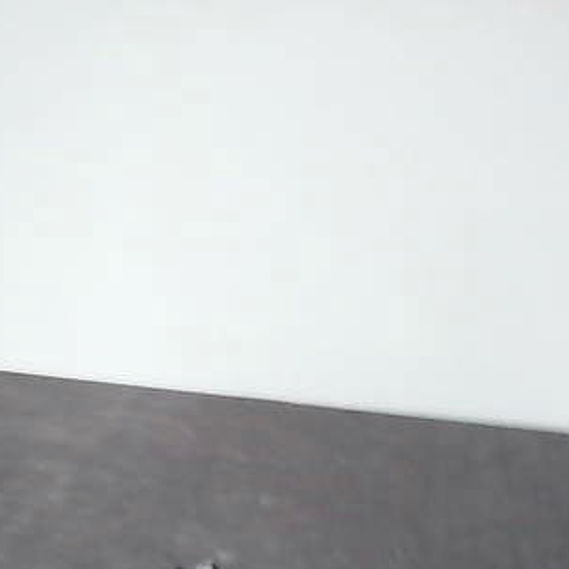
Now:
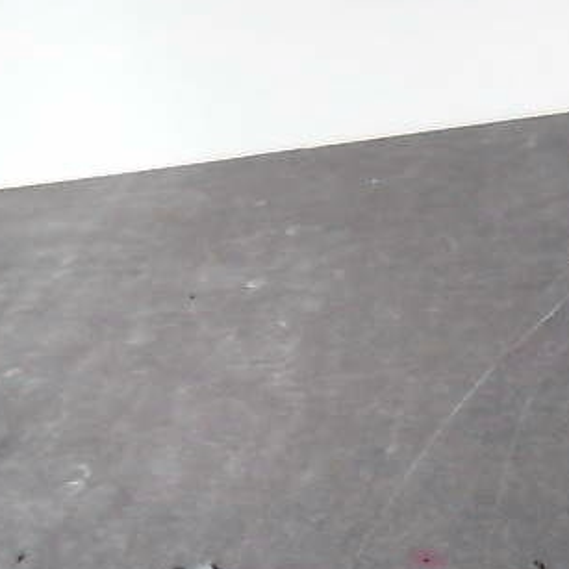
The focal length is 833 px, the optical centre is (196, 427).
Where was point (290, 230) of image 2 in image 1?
[263, 499]
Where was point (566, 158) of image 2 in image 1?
[506, 481]
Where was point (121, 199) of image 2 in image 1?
[119, 417]
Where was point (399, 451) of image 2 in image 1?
out of view
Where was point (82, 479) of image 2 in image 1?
out of view
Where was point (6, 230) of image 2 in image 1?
[10, 427]
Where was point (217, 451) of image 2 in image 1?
out of view
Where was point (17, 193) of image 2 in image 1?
[25, 381]
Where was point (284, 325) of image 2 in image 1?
out of view
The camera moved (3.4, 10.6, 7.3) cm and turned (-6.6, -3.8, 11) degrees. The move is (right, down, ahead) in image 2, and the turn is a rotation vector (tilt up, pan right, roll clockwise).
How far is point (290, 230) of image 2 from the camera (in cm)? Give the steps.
In image 1: (263, 499)
Lens distortion: small
With the camera's turn undone = (263, 499) rotated by (6.6, 3.8, -11) degrees = (322, 384)
Disparity in y = 384 - 230 = 154 px
Pixels from centre = 384 - 427 = -43 px
Depth = (focal length * move down - pixels from centre * move ahead) / disparity = (833 * 10.6 - (-43) * 7.3) / 154 = (8829.8 - (-313.9)) / 154 = 9143.7 / 154 = 59.4 cm
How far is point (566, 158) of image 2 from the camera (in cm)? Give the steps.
In image 1: (506, 481)
Lens distortion: small
With the camera's turn undone = (506, 481) rotated by (6.6, 3.8, -11) degrees = (567, 318)
Disparity in y = 318 - 158 = 160 px
Pixels from centre = 318 - 427 = -109 px
Depth = (focal length * move down - pixels from centre * move ahead) / disparity = (833 * 10.6 - (-109) * 7.3) / 160 = (8829.8 - (-795.7)) / 160 = 9625.5 / 160 = 60.2 cm
